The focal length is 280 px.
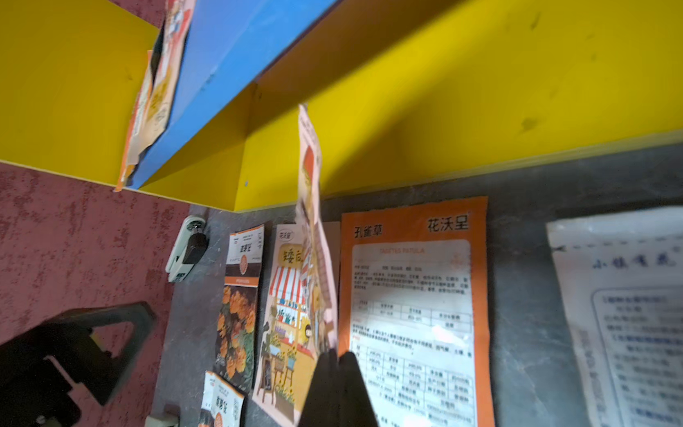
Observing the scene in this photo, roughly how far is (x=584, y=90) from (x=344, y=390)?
155 millimetres

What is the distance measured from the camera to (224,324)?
374 millimetres

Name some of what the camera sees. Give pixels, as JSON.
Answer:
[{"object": "bag", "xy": [314, 227]}]

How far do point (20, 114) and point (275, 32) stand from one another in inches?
14.02

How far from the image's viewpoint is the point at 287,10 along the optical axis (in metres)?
0.07

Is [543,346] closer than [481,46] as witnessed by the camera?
Yes

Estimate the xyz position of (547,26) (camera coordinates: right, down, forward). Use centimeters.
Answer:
(10.4, -8.9, 14.1)

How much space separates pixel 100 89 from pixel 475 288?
418 mm

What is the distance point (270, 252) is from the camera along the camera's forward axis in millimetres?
326

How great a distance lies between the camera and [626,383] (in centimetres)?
10.7

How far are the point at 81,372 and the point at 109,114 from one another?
0.858 ft

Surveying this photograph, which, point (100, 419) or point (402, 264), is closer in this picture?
point (402, 264)

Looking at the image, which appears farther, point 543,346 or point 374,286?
point 374,286

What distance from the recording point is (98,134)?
304 millimetres

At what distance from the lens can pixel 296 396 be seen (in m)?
0.24

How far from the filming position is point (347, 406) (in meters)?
0.07

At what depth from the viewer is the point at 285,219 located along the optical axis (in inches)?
12.31

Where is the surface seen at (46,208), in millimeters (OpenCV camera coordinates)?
(-581, -9, 525)
